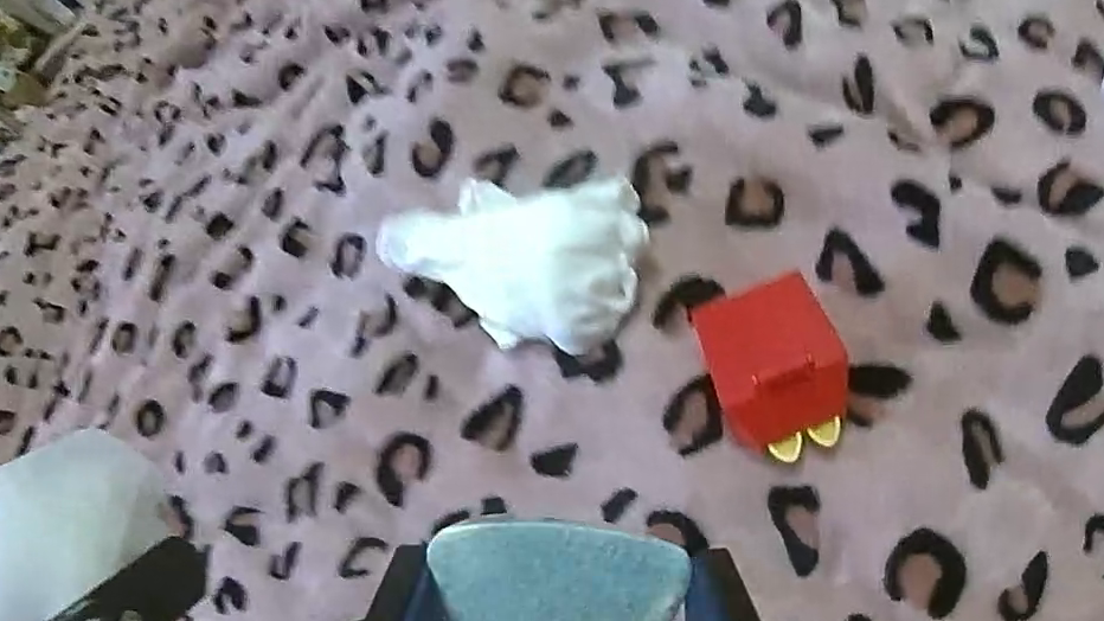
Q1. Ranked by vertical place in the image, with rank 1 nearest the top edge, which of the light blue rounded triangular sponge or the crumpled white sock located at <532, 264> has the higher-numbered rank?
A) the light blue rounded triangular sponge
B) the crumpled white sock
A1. A

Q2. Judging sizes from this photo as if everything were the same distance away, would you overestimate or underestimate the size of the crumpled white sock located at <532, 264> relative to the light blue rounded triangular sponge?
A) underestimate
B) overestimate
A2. A

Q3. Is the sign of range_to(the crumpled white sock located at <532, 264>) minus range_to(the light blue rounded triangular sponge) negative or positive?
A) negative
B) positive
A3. B

